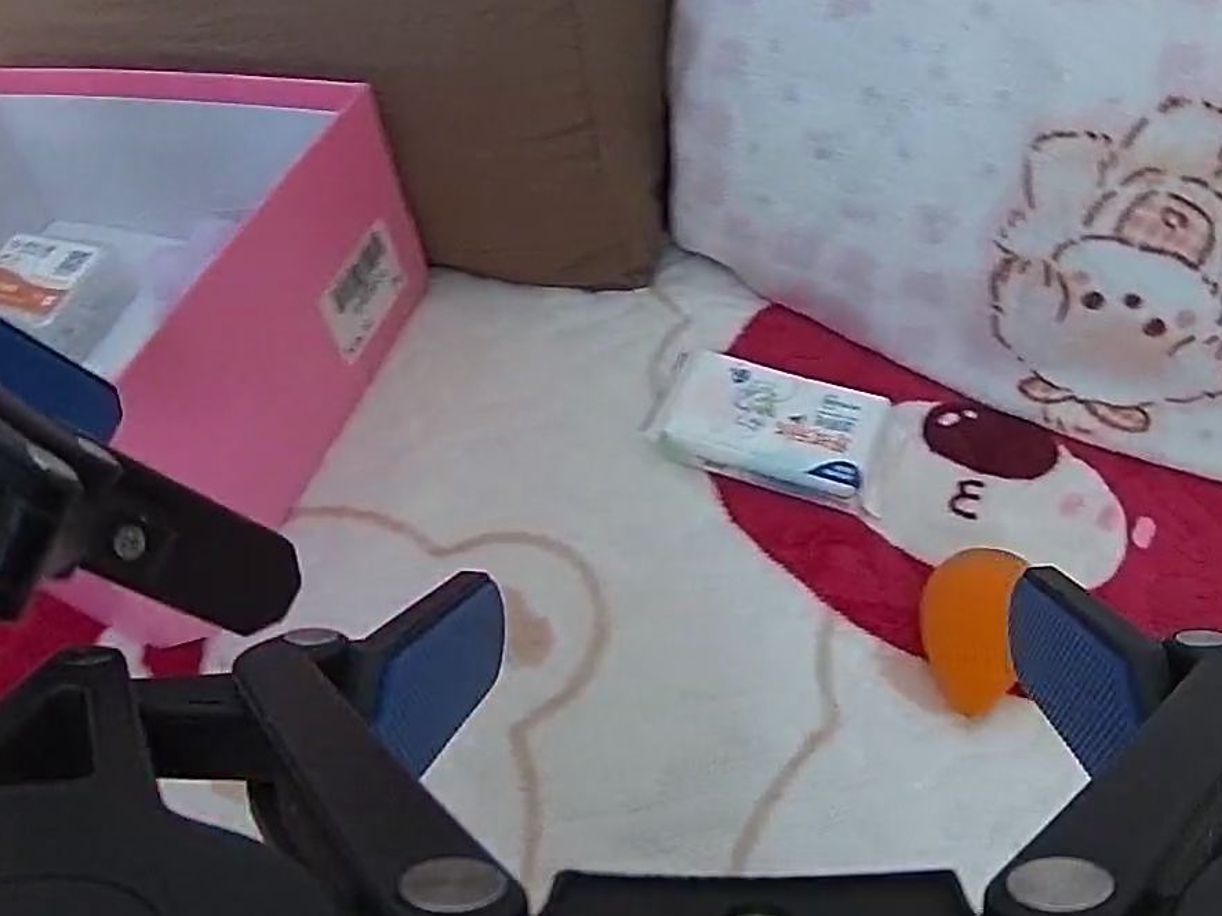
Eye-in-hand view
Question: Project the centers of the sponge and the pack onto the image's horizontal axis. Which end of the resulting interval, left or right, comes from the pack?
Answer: left

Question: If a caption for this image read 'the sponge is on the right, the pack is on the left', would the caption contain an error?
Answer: no

